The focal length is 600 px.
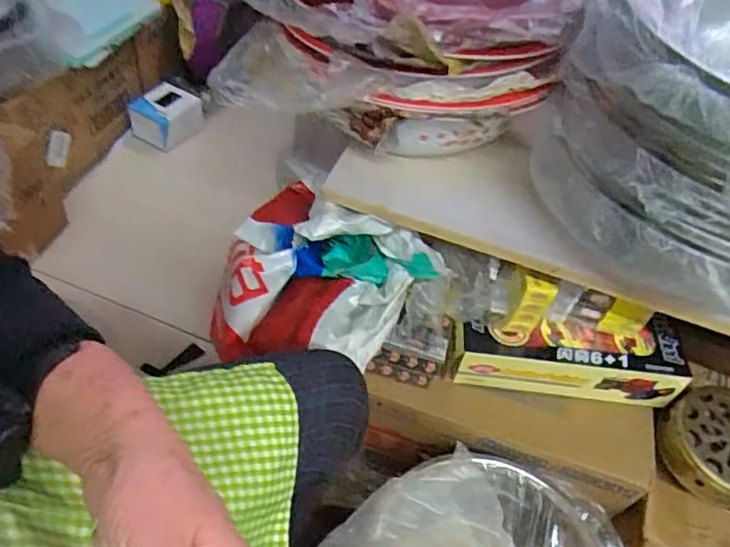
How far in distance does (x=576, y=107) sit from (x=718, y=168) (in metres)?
0.155

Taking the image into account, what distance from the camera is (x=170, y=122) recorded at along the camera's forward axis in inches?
54.00

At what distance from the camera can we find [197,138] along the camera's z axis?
140.2 cm

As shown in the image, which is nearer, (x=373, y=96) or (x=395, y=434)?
(x=373, y=96)

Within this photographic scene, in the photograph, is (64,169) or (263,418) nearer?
(263,418)

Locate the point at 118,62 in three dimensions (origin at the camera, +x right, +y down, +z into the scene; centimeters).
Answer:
(-54.6, -47.0, 128.6)

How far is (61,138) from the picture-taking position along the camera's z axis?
121.3 centimetres

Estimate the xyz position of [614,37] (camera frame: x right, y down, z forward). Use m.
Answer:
(0.224, -0.213, 0.557)

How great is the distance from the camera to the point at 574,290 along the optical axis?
2.561 ft

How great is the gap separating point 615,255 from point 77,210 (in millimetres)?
1167

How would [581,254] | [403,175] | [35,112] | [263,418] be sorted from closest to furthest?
[263,418] → [581,254] → [403,175] → [35,112]

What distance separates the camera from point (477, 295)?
0.760m

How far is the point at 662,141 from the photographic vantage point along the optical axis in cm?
54.1

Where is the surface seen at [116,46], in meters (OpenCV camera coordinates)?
(-0.551, -0.504, 1.284)

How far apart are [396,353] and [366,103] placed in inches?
12.62

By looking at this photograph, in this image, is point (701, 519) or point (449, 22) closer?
point (449, 22)

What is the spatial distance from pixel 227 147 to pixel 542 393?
0.929 metres

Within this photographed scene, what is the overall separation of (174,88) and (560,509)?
3.849ft

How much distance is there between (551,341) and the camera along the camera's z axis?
825 mm

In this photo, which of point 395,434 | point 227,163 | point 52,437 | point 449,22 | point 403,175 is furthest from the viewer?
point 227,163

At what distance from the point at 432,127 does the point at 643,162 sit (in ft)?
0.716

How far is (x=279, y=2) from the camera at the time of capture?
610 millimetres

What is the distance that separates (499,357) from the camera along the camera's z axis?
31.35 inches
